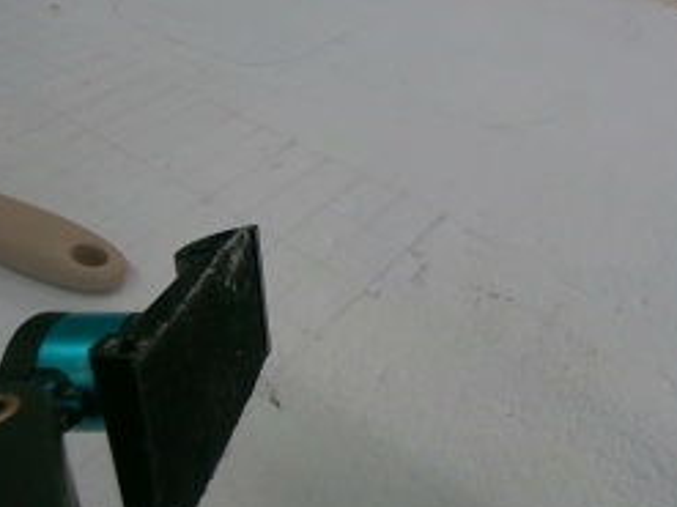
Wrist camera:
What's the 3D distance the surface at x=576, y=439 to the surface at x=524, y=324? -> My estimate is 4.0 cm.
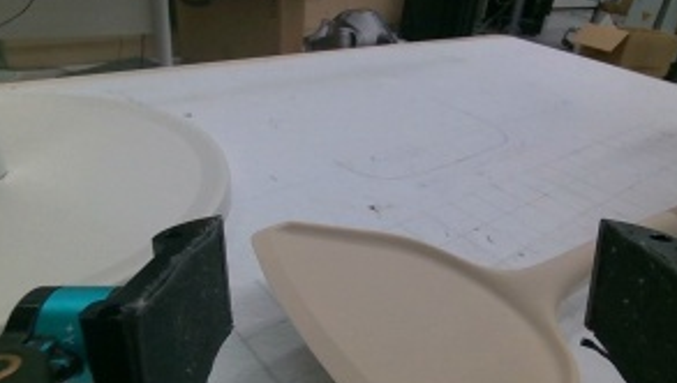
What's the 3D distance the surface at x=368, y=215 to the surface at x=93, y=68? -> My estimate is 238.4 cm.
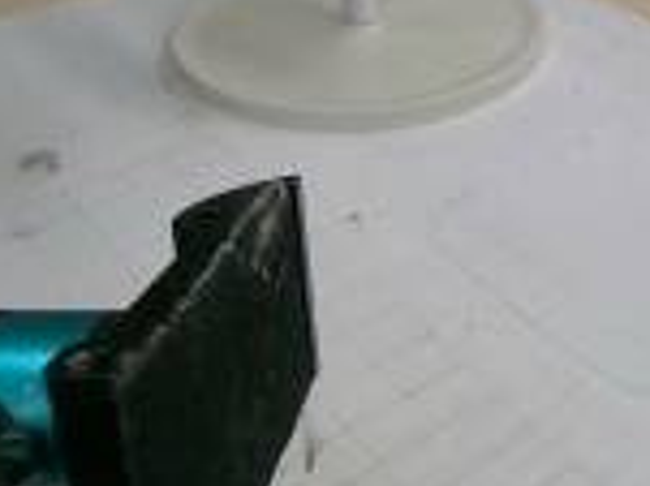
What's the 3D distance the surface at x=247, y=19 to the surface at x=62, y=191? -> My estimate is 16.6 cm.
